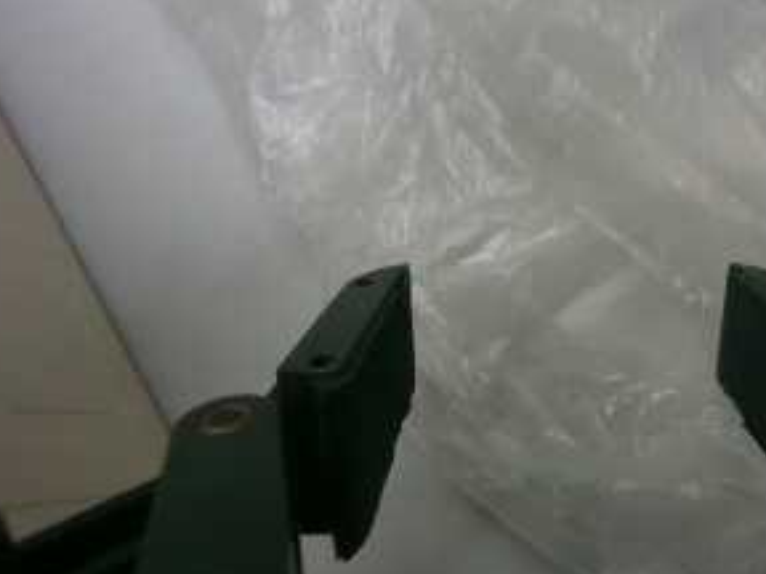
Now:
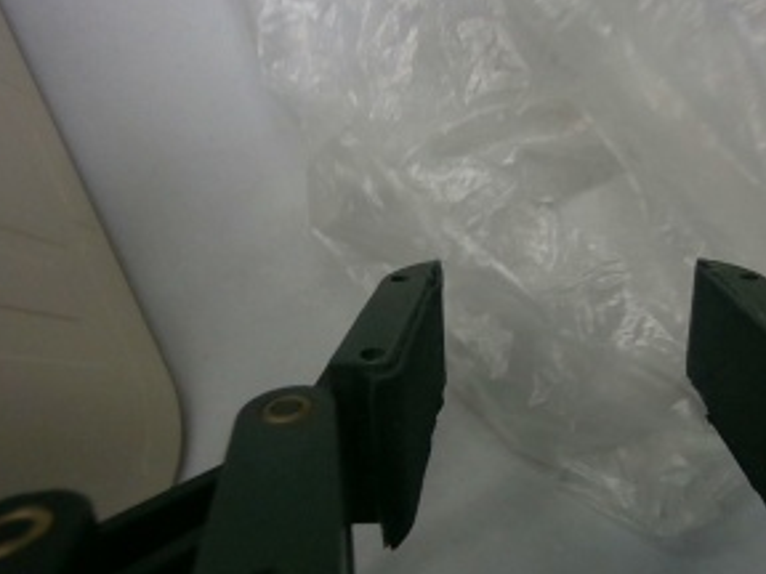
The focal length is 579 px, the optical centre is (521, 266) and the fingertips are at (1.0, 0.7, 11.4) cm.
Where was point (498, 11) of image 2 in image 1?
[495, 119]
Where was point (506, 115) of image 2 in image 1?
[512, 220]
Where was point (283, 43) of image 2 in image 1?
[286, 168]
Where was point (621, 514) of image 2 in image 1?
out of view
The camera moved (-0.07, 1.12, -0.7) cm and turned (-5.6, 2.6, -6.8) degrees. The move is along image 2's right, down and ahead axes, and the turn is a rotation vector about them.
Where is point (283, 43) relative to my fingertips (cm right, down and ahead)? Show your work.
Same point in image 1: (286, 168)
Lens distortion: small
With the camera's turn undone = (286, 168) rotated by (5.6, -2.6, 6.8) degrees = (266, 76)
Shift in y = 76 - 43 = 33 px
Pixels from centre = 76 - 266 = -190 px
Depth = (focal length × move down - pixels from centre × move ahead) / shift = (579 × 1.12 - (-190) × (-0.7)) / 33 = (648.48 - 133) / 33 = 515.48 / 33 = 15.6 cm
Right of the camera = (x - centre x) × depth / focal length = (283 - 521) × 15.6 / 579 = -6.4 cm
Down from the camera = (y - centre y) × depth / focal length = (43 - 266) × 15.6 / 579 = -6.0 cm
Offset = (right, down, depth) - fingertips = (-6.4, -6.0, 15.6) - (1.0, 0.7, 11.4) = (-7.4, -6.7, 4.2) cm
Between the fingers? no
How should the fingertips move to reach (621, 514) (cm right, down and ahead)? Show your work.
Same point in image 1: out of view, so can't triangulate
Depth ≈ 12.2 cm
Right of the camera = (x - centre x) × depth / focal length = (621 - 521) × 12.2 / 579 = 2.1 cm
Down from the camera = (y - centre y) × depth / focal length = (514 - 266) × 12.2 / 579 = 5.2 cm
Offset = (right, down, depth) - fingertips = (2.1, 5.2, 12.2) - (1.0, 0.7, 11.4) = (1.1, 4.5, 0.8) cm
Between the fingers? no
